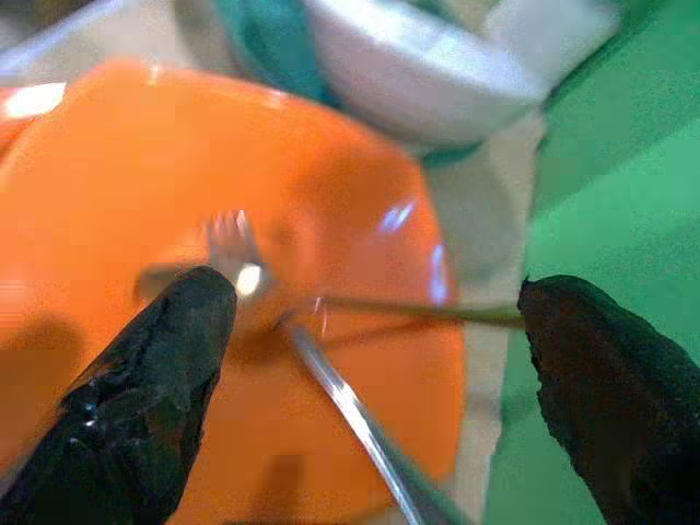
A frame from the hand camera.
<question>Could you figure out which of the surface at (42,53) and the surface at (438,416) is farther away?</question>
<answer>Looks like the surface at (42,53).</answer>
<question>Camera-to-fork handle at (350,409) range? Roughly is fine.</question>
<answer>About 15 centimetres.</answer>
<question>How far does the surface at (85,60) lie from the point of view of this shot? Roughly is fine.</question>
<answer>It's roughly 22 centimetres from the lens.</answer>
<question>Which lies at a shorter distance from the camera: the surface at (450,446) or the surface at (602,446)?</question>
<answer>the surface at (602,446)</answer>
<question>Which has the lower depth value, the surface at (439,272) or the surface at (21,316)?</question>
<answer>The surface at (21,316) is closer.</answer>
<question>how far apart the fork handle at (350,409) and the surface at (438,416)
Roughly is fine.</question>
<answer>It comes to 4 centimetres.</answer>
<question>What's the straight distance from the surface at (602,446) over to the surface at (85,60)? Roughly is fine.</question>
<answer>It comes to 26 centimetres.</answer>
